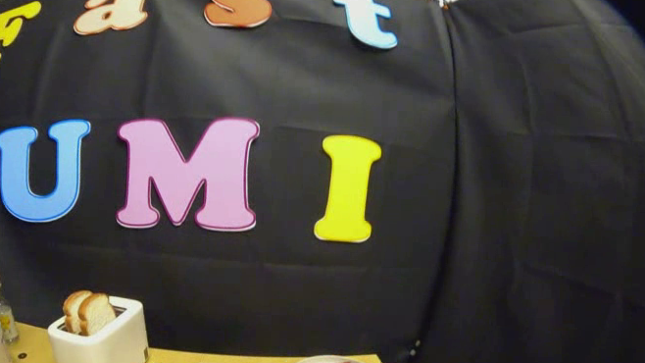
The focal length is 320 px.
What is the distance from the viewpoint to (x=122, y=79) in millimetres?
693

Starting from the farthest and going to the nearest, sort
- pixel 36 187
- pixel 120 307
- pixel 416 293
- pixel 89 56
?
pixel 416 293, pixel 89 56, pixel 36 187, pixel 120 307

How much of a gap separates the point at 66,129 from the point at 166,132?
289 millimetres

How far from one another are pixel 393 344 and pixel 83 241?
3.274 feet

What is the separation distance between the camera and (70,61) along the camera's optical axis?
63.2 centimetres

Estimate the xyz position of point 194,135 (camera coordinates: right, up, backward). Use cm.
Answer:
(-31.2, 13.9, -74.5)

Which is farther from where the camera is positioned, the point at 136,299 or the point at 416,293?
the point at 416,293

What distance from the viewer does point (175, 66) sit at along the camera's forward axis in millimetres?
744

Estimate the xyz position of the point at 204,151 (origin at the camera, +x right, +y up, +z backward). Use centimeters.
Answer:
(-28.7, 9.1, -74.8)

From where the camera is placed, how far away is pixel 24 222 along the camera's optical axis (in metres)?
0.557

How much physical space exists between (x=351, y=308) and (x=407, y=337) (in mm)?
266

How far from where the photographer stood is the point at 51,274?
58.3 centimetres

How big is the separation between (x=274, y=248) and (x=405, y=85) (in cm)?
69.1

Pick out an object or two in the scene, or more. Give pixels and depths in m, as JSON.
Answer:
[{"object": "white toaster", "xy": [100, 354], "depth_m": 0.350}]

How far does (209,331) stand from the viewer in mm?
718

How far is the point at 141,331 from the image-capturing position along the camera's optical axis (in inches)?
19.91

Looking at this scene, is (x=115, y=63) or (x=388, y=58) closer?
(x=115, y=63)

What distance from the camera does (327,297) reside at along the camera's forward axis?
82.0 centimetres
